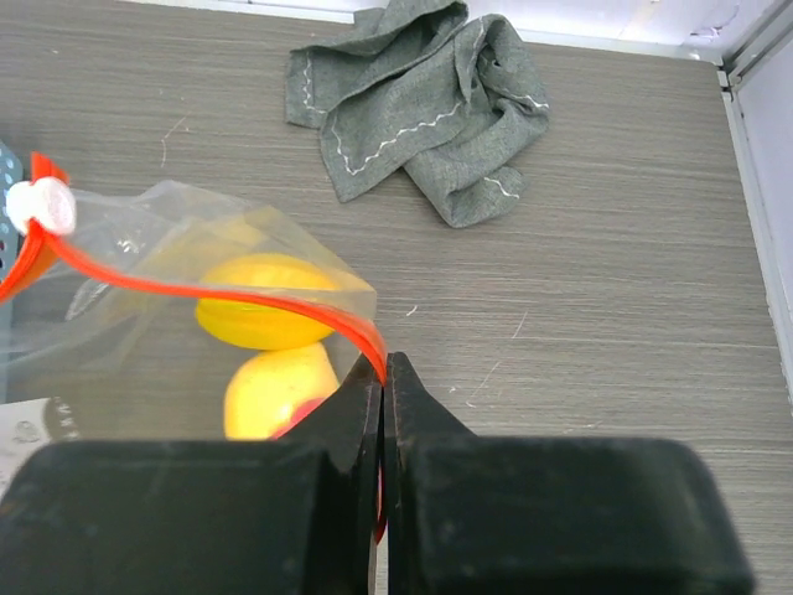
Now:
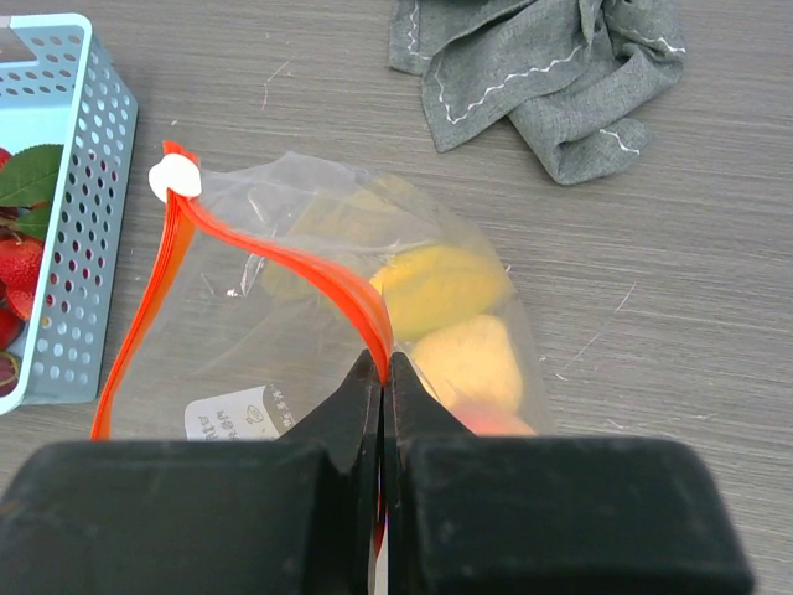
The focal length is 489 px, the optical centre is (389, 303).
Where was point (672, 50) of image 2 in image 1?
[537, 105]
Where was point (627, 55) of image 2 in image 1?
[501, 109]
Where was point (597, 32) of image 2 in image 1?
[475, 88]
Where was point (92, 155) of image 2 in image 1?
out of view
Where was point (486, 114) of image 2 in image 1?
[382, 166]
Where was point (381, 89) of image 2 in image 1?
[280, 143]
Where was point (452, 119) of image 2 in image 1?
[352, 171]
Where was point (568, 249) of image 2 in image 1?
[466, 286]
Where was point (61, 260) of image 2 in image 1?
out of view
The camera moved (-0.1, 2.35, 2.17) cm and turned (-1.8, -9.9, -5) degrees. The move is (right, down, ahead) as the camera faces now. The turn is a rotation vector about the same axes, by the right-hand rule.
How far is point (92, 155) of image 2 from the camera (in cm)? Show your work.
Match in image 1: out of view, so can't triangulate
Depth ≈ 36.1 cm
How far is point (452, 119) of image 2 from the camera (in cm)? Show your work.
Match in image 1: (352, 171)
Lens distortion: small
With the camera's turn undone = (352, 171) rotated by (1.8, 9.9, 5) degrees = (449, 155)
Disparity in y = 155 − 119 = 36 px
Pixels from centre = 155 − 303 = -148 px
Depth = (focal length × move down − pixels from centre × move ahead) / disparity = (489 × 2.35 − (-148) × 2.17) / 36 = (1149.15 − (-321.16)) / 36 = 1470.31 / 36 = 40.8 cm
